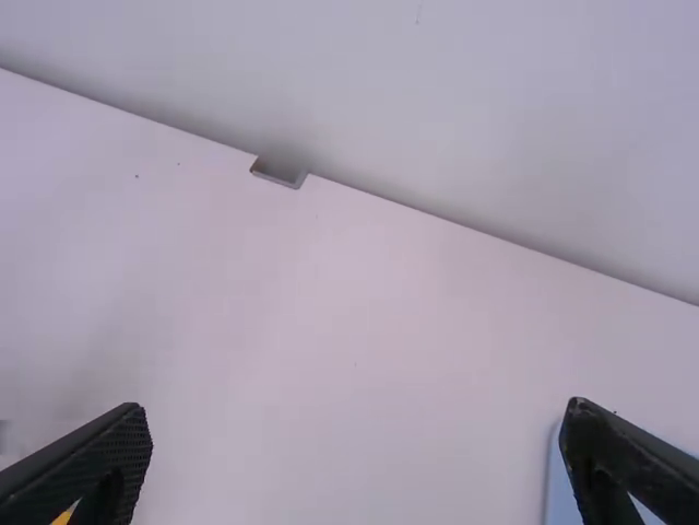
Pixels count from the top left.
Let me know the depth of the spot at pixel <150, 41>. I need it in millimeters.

468 millimetres

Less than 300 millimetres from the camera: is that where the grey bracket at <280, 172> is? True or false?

false

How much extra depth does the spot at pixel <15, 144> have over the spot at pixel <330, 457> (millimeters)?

137 millimetres

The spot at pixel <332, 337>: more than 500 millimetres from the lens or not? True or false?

false

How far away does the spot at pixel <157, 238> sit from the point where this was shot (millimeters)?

441 millimetres

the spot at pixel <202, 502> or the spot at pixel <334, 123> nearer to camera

the spot at pixel <202, 502>

